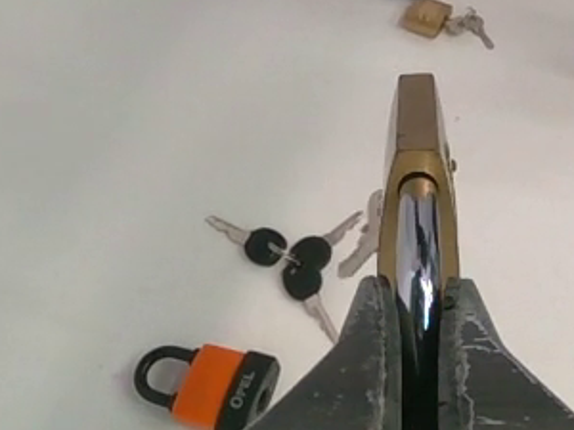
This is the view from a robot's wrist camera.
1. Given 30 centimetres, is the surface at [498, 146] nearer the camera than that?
Nope
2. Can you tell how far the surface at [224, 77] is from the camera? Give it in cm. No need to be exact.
57 centimetres
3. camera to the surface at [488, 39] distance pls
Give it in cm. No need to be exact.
57 centimetres
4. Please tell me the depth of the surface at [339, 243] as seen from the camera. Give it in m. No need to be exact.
0.49 metres
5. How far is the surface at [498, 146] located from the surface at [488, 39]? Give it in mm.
94 millimetres
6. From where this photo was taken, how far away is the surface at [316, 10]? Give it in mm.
598 millimetres
